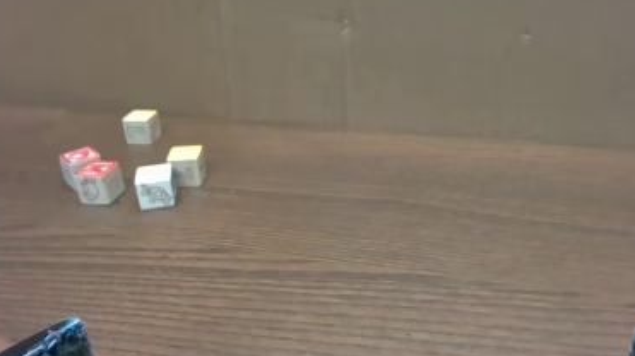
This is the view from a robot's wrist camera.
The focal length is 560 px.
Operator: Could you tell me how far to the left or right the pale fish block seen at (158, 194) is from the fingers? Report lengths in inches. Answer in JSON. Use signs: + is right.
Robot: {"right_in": -7.0}
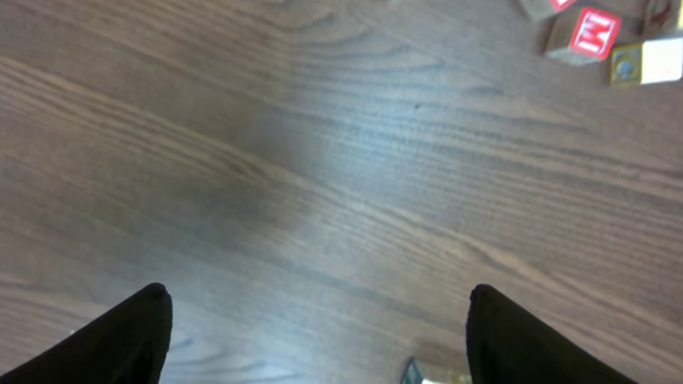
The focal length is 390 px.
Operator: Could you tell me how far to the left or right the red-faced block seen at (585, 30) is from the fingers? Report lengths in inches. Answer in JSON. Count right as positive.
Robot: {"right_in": 7.6}
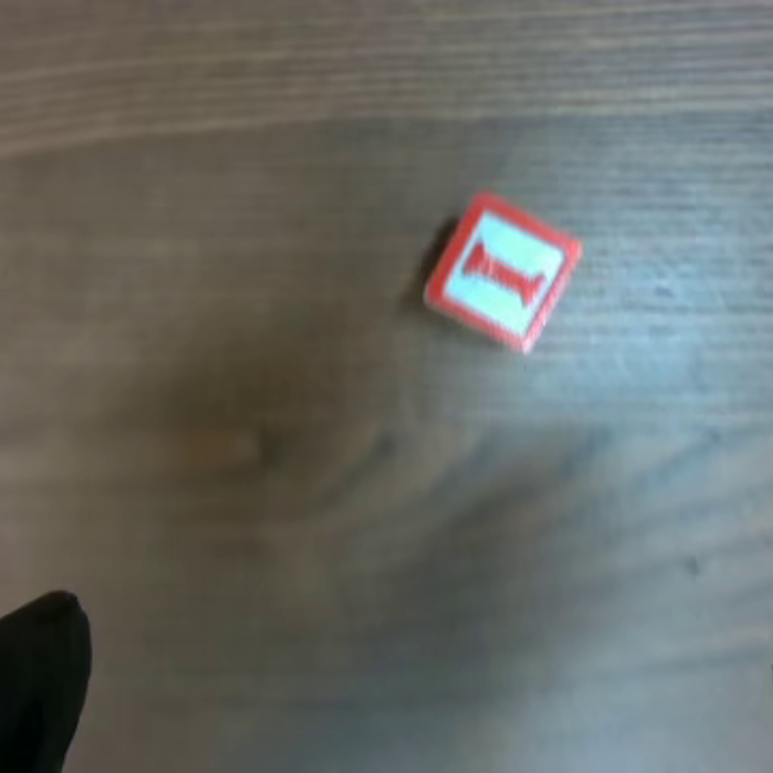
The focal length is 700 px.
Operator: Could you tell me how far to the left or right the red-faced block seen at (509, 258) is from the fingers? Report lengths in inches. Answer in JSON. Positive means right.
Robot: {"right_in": 0.8}
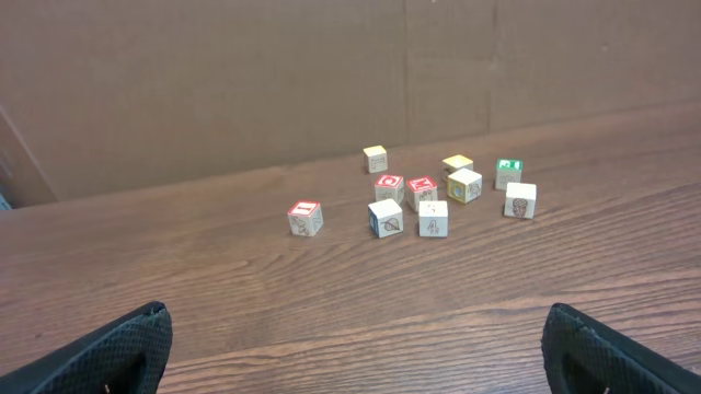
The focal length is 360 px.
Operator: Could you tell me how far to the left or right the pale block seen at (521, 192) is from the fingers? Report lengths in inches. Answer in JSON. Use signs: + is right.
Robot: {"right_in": 7.5}
